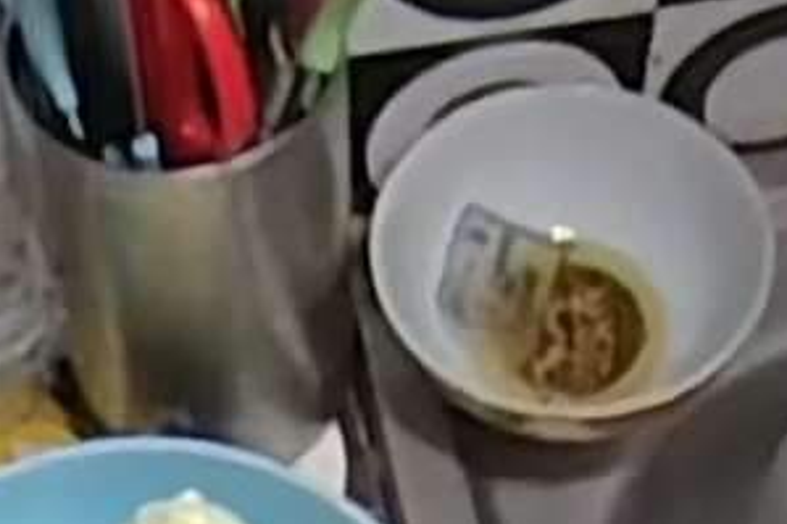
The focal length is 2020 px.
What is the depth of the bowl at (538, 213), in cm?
62.2
